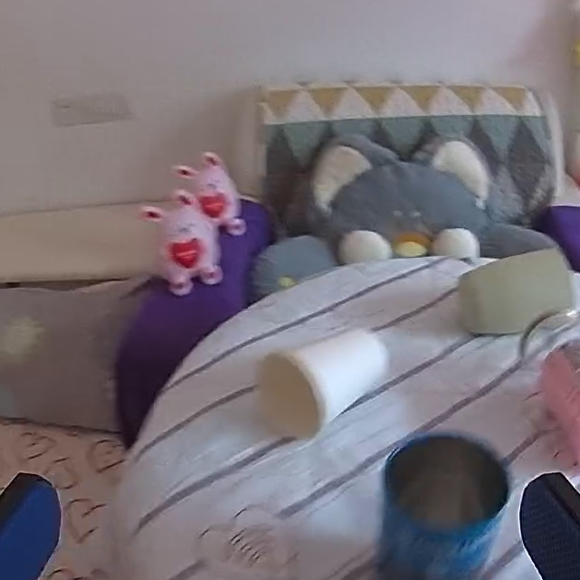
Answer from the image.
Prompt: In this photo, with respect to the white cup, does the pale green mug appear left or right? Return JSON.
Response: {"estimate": "right"}

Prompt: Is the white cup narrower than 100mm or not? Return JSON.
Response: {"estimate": true}

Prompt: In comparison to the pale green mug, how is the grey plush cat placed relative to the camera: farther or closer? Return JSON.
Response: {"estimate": "farther"}

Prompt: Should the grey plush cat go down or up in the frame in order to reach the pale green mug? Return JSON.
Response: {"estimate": "down"}

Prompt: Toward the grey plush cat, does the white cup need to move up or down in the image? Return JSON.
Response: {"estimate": "up"}

